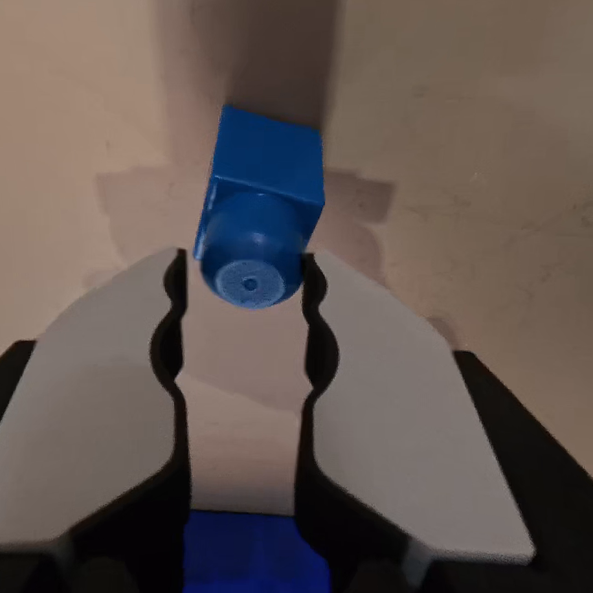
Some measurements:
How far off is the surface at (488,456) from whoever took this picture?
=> 3.0 in
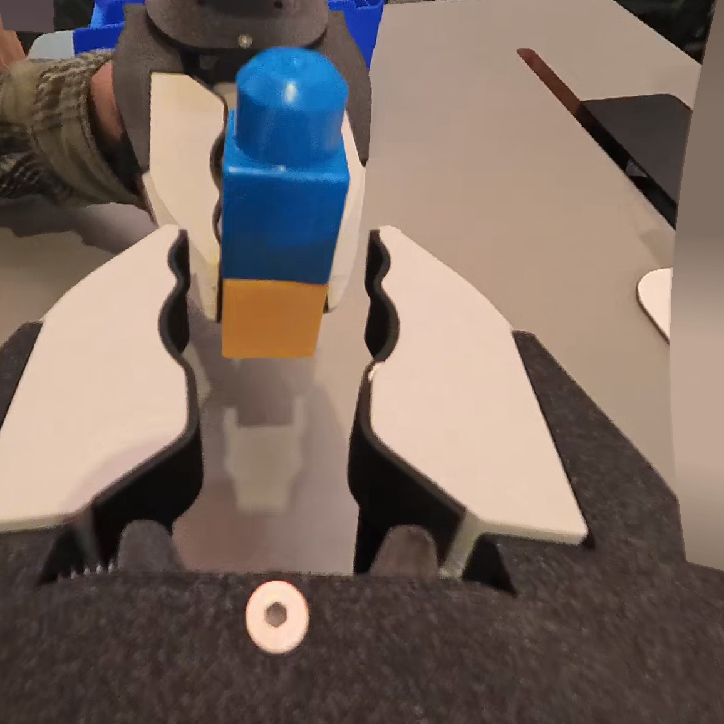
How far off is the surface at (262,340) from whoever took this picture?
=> 6.5 in
